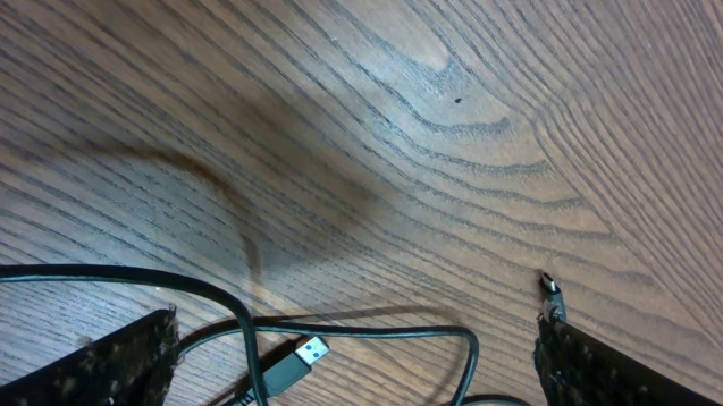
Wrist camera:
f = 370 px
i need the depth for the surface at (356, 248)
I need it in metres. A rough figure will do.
0.16 m
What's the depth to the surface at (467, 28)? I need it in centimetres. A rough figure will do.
14 cm
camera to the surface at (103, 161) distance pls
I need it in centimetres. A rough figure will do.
13 cm
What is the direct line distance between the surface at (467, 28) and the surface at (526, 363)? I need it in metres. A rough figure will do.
0.19 m
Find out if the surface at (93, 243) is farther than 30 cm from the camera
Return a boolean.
false
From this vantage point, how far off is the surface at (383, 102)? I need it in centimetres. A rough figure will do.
14 cm
